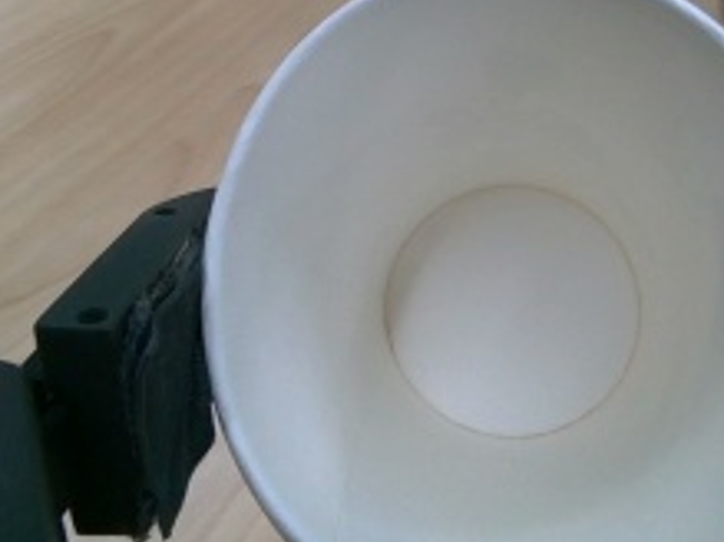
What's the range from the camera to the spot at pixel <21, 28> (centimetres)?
about 29.1 centimetres

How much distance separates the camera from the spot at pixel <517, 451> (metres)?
about 0.113 metres

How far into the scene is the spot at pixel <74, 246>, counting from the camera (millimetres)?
about 247 millimetres

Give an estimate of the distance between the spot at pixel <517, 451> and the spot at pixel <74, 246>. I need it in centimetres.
about 18.4 centimetres

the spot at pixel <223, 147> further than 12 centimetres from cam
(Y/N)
Y

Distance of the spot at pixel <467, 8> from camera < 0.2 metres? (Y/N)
Y

